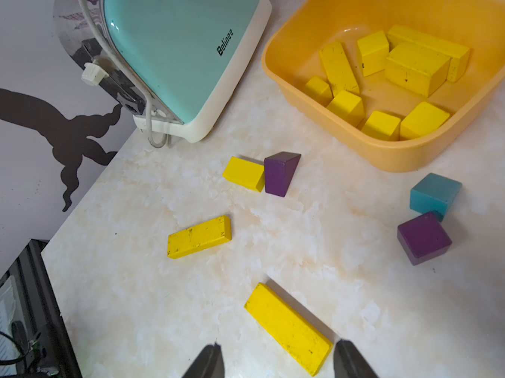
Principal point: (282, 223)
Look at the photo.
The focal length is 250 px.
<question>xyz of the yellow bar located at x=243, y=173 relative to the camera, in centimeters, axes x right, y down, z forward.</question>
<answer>-4.5, -5.1, 32.9</answer>
